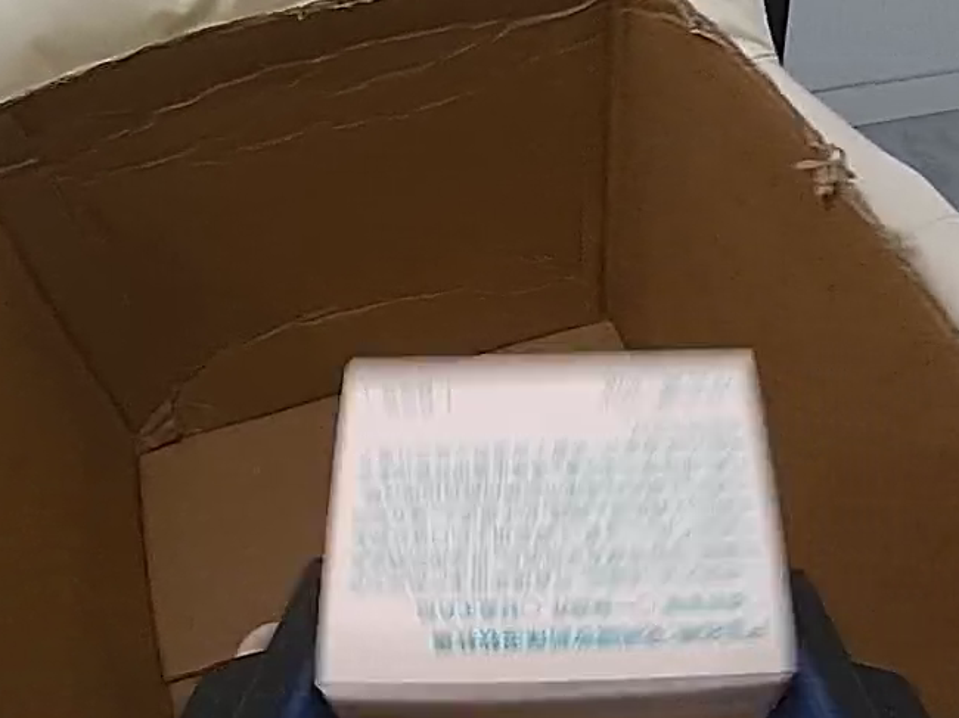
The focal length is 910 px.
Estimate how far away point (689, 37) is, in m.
0.299
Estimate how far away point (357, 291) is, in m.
0.431
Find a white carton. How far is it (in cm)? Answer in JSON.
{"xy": [554, 544], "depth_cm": 9.8}
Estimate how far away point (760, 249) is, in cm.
29.8
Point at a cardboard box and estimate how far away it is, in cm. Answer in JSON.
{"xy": [15, 367], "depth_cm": 30.6}
